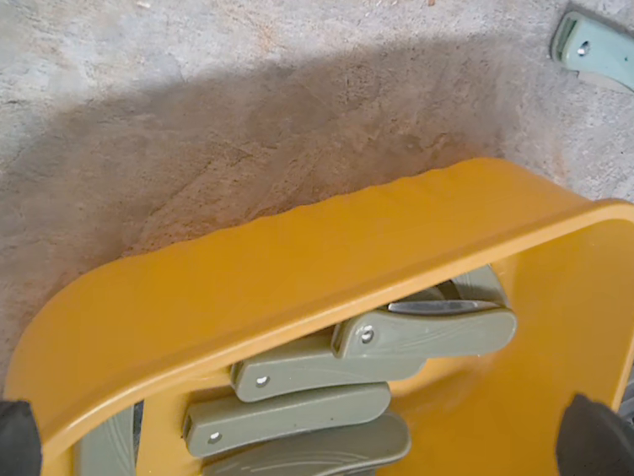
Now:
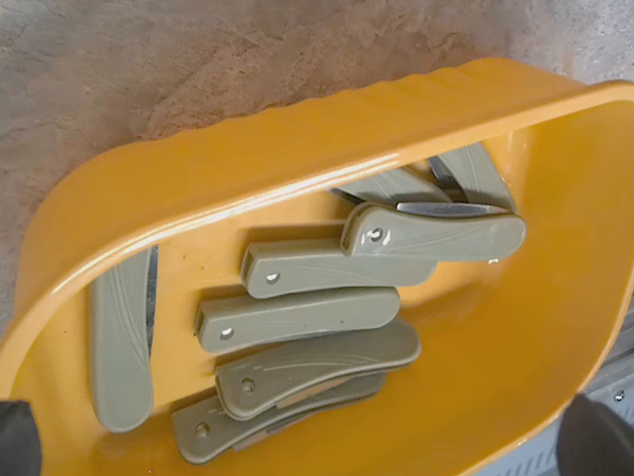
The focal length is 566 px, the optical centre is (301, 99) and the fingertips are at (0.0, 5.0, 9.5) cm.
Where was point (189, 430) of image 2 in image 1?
out of view
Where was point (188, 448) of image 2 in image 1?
out of view
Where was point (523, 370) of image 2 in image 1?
[515, 464]
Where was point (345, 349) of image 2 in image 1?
[334, 447]
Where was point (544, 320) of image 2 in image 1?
[535, 413]
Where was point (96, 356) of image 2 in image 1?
[81, 465]
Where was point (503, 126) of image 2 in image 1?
[499, 251]
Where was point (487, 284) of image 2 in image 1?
[478, 372]
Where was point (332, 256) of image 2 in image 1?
[323, 357]
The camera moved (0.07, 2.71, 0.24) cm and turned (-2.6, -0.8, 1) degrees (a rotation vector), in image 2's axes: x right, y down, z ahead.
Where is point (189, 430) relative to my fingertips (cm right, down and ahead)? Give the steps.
Match in image 1: out of view, so can't triangulate
Estimated depth ≈ 23.0 cm
Right of the camera ≈ -4.5 cm
Down from the camera ≈ 12.5 cm
From the fingertips = (right, down, depth) - fingertips = (-4.5, 12.5, 23.0) - (0.0, 5.0, 9.5) = (-4.5, 7.5, 13.5) cm
Between the fingers? no
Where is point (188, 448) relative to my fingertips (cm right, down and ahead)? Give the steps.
Match in image 1: out of view, so can't triangulate
Estimated depth ≈ 22.6 cm
Right of the camera ≈ -4.5 cm
Down from the camera ≈ 13.0 cm
From the fingertips = (right, down, depth) - fingertips = (-4.5, 13.0, 22.6) - (0.0, 5.0, 9.5) = (-4.5, 8.0, 13.1) cm
Between the fingers? no
